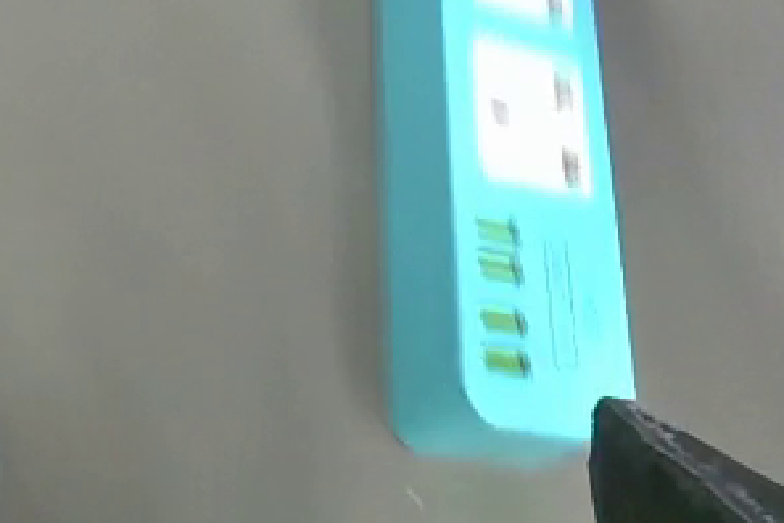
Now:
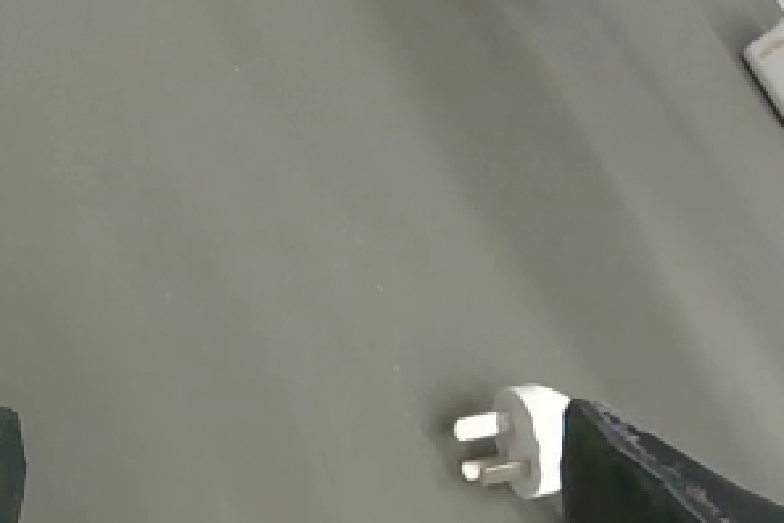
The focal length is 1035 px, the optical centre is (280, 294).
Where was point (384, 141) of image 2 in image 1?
out of view
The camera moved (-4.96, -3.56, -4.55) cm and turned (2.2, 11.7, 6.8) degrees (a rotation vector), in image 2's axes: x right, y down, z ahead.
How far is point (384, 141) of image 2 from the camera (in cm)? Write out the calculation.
In image 1: out of view, so can't triangulate
Estimated depth: about 37.6 cm
